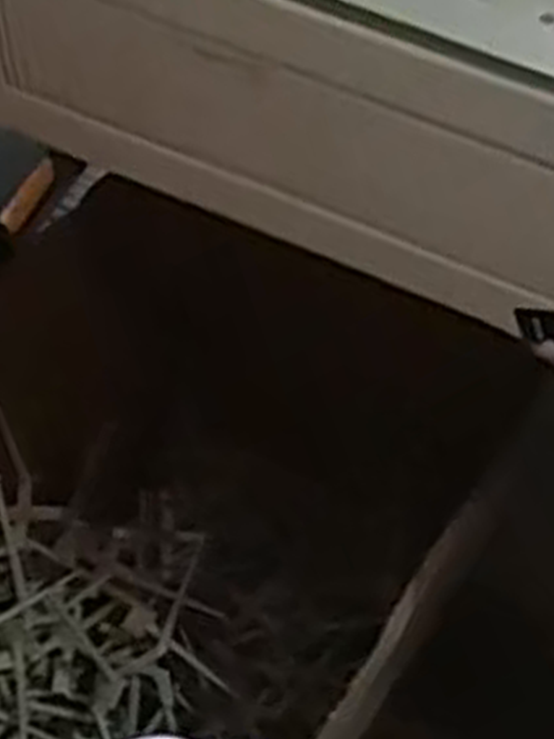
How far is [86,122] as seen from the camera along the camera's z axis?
0.509 metres

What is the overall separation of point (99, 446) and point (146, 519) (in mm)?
139

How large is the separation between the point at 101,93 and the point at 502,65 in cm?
17.1

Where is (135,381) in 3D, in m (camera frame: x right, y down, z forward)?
(-0.099, 0.010, 0.884)

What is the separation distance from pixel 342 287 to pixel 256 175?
40.6 centimetres

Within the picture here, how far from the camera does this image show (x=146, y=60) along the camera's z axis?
473 millimetres

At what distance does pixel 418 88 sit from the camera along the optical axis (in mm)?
408

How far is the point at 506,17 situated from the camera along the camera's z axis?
0.399m

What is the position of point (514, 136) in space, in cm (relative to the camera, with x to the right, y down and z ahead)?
(7.4, -7.1, 40.1)

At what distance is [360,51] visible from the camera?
0.412 metres

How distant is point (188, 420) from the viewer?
91.1cm

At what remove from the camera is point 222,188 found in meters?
0.505

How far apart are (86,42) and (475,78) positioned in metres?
0.159

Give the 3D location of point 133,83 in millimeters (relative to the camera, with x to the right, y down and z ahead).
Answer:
(-54, -106, 485)

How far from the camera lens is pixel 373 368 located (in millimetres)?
923

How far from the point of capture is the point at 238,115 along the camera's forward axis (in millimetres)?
474
